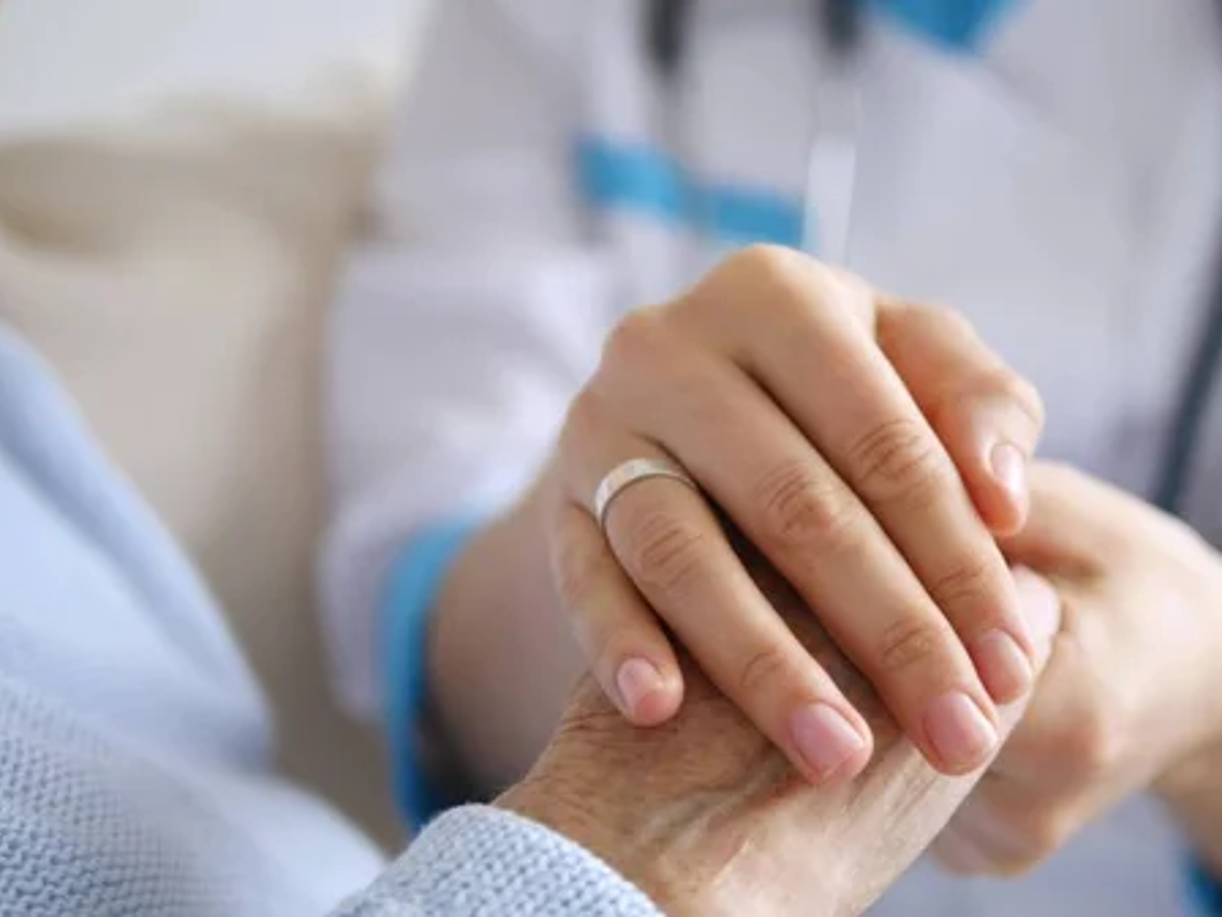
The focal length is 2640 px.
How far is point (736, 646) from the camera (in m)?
0.469
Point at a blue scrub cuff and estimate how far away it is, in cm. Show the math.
Location: (412, 659)
Edges: (406, 825), (428, 529)
Size in pixels = sqrt((428 - 406)**2 + (825 - 529)**2) = 297 px
Real size ~ 7.4 cm
Depth = focal length * real size / size in pixels = 2640 * 7.4 / 297 = 65.8 cm
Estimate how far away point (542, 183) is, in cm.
73.9
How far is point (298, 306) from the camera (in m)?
0.739
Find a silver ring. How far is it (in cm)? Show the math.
Location: (635, 477)
Edges: (594, 496), (687, 472)
Size in pixels = sqrt((687 - 594)**2 + (496 - 472)**2) = 96 px
Real size ~ 1.8 cm
Depth = focal length * real size / size in pixels = 2640 * 1.8 / 96 = 49.5 cm
